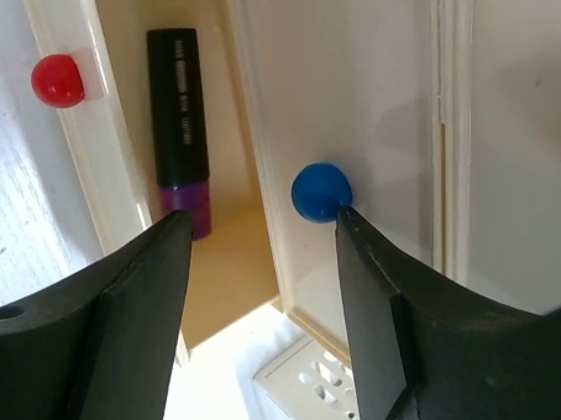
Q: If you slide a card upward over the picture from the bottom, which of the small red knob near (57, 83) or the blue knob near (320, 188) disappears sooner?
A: The blue knob.
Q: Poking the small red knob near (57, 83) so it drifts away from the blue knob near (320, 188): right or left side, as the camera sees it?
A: Right.
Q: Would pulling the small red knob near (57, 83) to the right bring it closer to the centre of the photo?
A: Yes.
